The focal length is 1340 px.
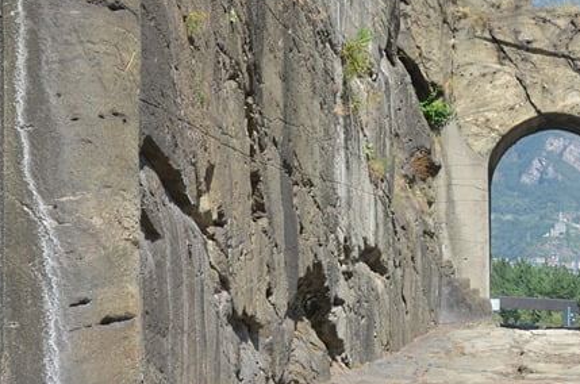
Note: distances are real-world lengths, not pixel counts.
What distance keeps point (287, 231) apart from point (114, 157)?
4529 millimetres

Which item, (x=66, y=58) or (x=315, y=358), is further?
(x=315, y=358)

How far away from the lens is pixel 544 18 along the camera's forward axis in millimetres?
25065

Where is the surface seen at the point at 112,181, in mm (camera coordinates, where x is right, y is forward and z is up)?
(-589, 4564, 32)

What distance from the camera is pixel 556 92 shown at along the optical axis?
975 inches

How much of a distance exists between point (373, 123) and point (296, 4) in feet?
14.7

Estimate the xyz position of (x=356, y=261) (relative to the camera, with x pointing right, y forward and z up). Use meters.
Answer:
(0.61, 12.34, -0.64)

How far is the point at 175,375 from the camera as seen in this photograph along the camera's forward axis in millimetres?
5552

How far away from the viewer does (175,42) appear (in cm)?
601

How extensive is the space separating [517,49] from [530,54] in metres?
0.28

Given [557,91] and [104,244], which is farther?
[557,91]

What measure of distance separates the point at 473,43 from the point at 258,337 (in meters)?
17.5

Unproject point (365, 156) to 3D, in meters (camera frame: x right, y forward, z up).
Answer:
(0.75, 13.40, 0.36)

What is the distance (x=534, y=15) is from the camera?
24.9 metres

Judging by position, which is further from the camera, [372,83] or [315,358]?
[372,83]

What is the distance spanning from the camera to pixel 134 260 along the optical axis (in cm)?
456

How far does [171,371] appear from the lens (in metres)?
5.48

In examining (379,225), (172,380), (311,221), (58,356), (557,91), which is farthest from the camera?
(557,91)

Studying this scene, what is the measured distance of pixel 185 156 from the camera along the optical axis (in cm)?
597

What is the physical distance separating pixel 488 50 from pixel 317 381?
51.9 ft

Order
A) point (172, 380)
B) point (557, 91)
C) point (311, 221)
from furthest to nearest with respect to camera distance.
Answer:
point (557, 91), point (311, 221), point (172, 380)

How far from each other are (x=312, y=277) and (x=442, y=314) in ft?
35.8

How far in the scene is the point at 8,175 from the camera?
442cm
